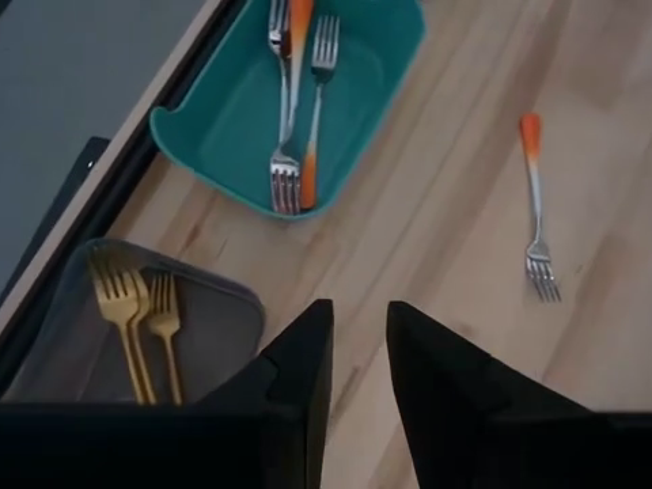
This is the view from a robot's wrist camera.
1. Could you check if pixel (393, 427) is closer to the camera than 0.89 m?
yes
2. Let me know the depth of pixel (466, 307). Answer in a sentence.
Pixel (466, 307) lies at roughly 0.379 m from the camera.
3. What's the depth to pixel (189, 197)? Answer in a sentence.
Relative to the camera, pixel (189, 197) sits at a depth of 0.383 m.
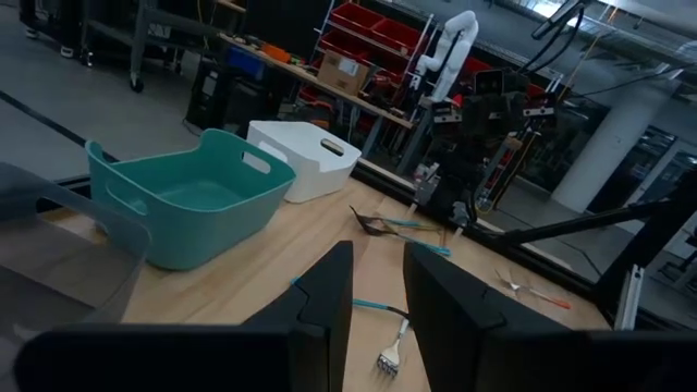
4. Could you check if pixel (449, 367) is closer to the camera than 0.029 m?
no
5. Let me know the depth of pixel (129, 167). Answer in a sentence.
Pixel (129, 167) lies at roughly 0.369 m from the camera.
6. What's the depth to pixel (129, 206)? Answer in a sentence.
Relative to the camera, pixel (129, 206) sits at a depth of 0.300 m.
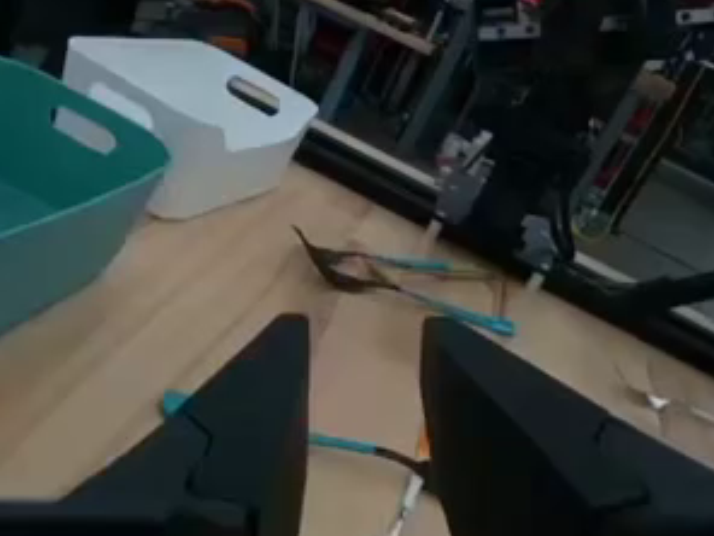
7. Could you check if pixel (447, 447) is closer to the camera than 0.2 m?
yes
8. Let me know the depth of pixel (621, 223). Answer in a sentence.
Pixel (621, 223) lies at roughly 4.359 m from the camera.
9. What's the depth to pixel (531, 27)? Answer in a sentence.
Relative to the camera, pixel (531, 27) sits at a depth of 0.569 m.
